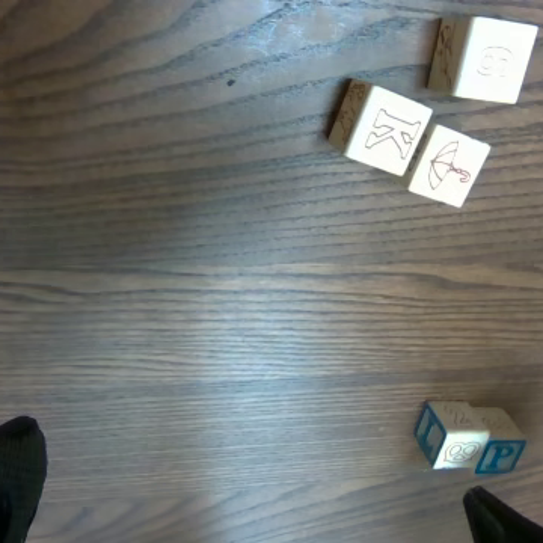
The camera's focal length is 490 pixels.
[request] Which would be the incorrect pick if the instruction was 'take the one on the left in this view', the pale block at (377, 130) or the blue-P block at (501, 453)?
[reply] The blue-P block.
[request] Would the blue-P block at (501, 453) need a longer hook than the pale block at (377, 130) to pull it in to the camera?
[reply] Yes.
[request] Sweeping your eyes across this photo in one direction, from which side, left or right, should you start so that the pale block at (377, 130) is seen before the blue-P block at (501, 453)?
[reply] Left.
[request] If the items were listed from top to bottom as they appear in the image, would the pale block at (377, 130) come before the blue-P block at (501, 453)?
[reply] Yes.
